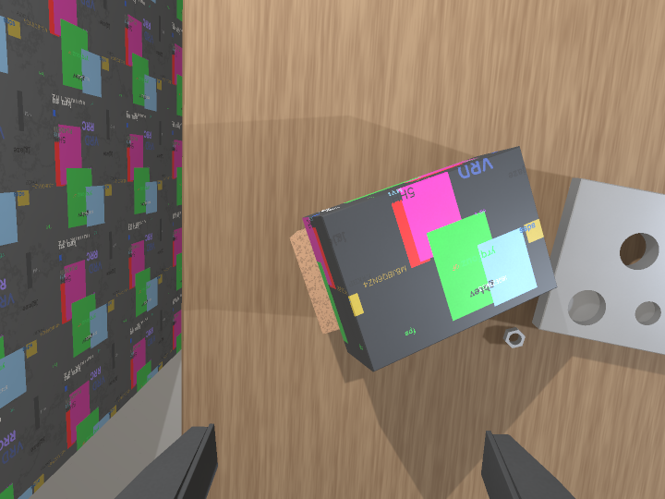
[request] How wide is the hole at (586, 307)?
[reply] ~1.9 centimetres
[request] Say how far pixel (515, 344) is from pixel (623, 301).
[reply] ~5.9 centimetres
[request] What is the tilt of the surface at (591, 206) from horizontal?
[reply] ~0°
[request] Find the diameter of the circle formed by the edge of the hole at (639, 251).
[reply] ~1.9 centimetres
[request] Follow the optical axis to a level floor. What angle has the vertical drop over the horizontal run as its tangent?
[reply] ~79°
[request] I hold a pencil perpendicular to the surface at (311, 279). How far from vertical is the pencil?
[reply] ~0°
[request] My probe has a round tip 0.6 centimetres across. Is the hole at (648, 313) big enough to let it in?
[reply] yes
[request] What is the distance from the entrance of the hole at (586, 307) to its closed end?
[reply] ~0.7 centimetres
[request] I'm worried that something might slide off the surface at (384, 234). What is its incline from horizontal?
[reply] ~22°
